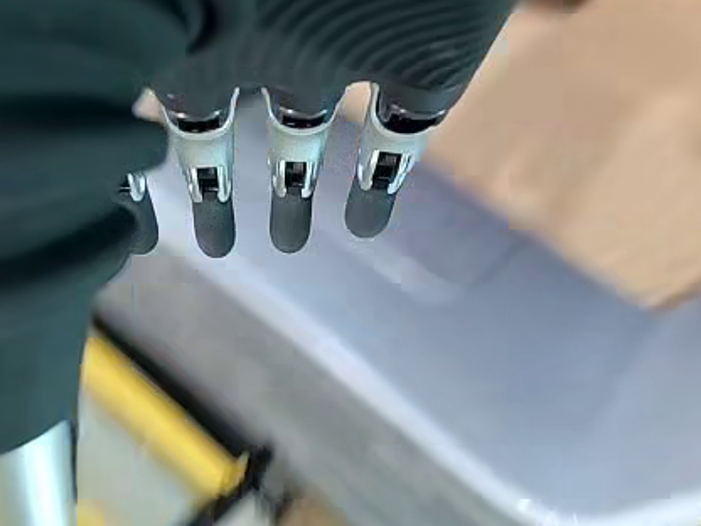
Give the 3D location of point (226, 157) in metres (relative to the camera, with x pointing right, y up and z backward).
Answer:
(-0.035, 0.030, -0.153)

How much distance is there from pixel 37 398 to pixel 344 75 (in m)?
0.07

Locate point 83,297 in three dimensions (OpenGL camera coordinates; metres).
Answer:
(-0.032, -0.004, -0.060)

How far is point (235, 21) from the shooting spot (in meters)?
0.07

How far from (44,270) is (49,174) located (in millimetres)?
11

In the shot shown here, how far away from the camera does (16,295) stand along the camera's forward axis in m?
0.05

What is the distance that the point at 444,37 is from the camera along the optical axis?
0.09m

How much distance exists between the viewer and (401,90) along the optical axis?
0.10 m

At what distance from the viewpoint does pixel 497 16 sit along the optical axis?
0.09m

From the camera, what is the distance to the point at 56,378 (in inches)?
2.42

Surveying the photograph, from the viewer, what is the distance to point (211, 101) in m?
0.12

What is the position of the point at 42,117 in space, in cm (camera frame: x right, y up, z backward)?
(-2.9, 1.4, -4.9)

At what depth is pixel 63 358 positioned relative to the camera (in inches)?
2.41

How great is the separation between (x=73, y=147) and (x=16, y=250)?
0.01m

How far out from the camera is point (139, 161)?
0.06 meters
